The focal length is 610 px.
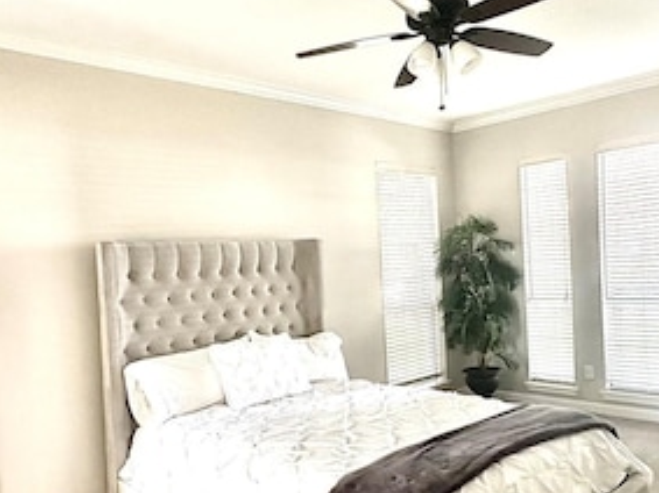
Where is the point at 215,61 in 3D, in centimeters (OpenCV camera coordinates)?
(-74, -115, 399)

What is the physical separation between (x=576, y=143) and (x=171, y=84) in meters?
3.37

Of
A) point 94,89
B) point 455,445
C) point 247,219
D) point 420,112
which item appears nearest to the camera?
point 455,445

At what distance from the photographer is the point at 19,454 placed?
126 inches

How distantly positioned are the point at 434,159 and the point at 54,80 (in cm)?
358

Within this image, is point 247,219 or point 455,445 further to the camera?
point 247,219

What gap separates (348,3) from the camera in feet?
10.5

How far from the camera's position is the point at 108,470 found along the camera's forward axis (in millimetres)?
3501

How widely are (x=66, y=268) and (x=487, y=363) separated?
393 cm

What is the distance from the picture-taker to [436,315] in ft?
19.4

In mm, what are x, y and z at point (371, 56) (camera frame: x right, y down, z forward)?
(258, -1185, 4037)

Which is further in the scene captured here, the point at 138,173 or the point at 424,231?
the point at 424,231

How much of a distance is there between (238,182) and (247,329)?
104cm

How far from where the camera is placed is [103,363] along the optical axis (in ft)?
11.5

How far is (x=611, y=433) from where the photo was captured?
2.96 metres

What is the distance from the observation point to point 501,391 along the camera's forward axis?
580cm

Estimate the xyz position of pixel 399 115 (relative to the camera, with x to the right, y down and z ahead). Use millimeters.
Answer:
(611, -1136, 5600)

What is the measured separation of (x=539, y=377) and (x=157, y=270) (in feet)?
12.1

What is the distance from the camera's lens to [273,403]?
3.56m

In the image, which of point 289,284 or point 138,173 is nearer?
point 138,173

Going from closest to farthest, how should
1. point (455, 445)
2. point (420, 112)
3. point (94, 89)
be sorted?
point (455, 445)
point (94, 89)
point (420, 112)

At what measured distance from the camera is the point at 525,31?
12.3 ft

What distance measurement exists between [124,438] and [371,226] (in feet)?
9.08
